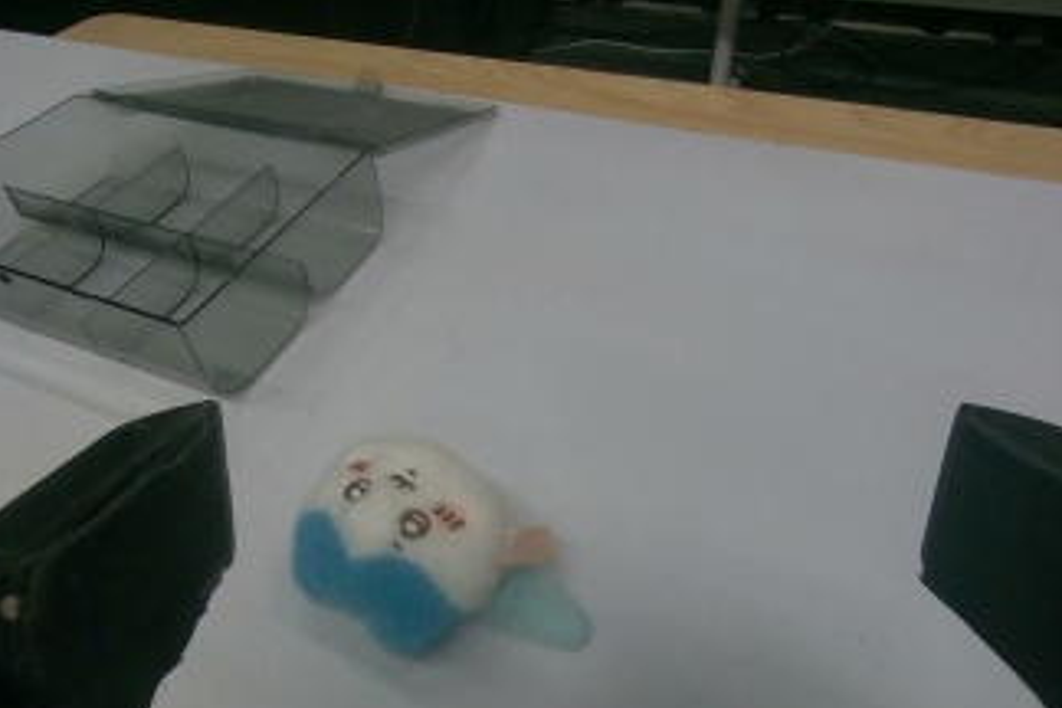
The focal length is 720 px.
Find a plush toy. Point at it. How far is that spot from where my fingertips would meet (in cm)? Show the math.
Where the fingertips would meet: at (560, 431), depth ≈ 11.2 cm
Plush toy: at (414, 555), depth ≈ 18.9 cm
Ahead = object depth - fingertip depth = 18.9 - 11.2 = 7.7 cm
Right of the fingertips ≈ -3.2 cm
Down from the fingertips ≈ 3.8 cm
Total distance = √(ahead² + right² + down²) = √(7.7² + (-3.2)² + 3.8²) = 9.2 cm
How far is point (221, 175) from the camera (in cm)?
35.8
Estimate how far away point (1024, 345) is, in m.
0.270
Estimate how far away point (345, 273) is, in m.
0.317
